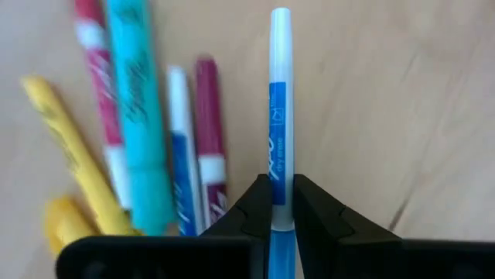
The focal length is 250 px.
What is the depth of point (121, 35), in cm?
11.8
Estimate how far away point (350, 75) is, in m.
0.14
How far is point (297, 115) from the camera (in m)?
0.13
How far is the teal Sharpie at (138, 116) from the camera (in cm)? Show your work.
Real size ≈ 1.8 cm
Opposite edges: (120, 119), (160, 114)
Size in pixels = √((160 - 120)² + (119 - 114)²) = 40 px
Distance = focal length · real size / size in pixels = 250 · 1.8 / 40 = 11.2 cm
